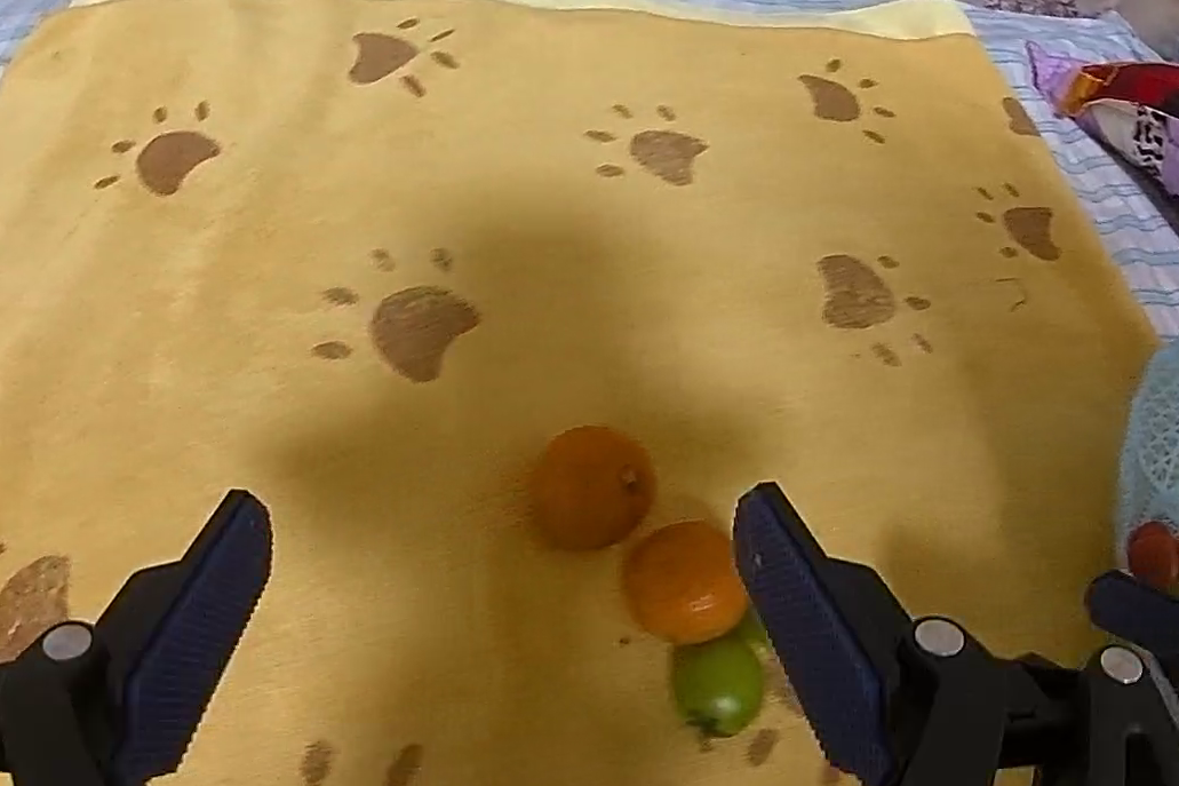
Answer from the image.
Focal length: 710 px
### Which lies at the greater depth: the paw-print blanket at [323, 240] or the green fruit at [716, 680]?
the paw-print blanket

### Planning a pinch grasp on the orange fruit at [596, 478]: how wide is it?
38 millimeters

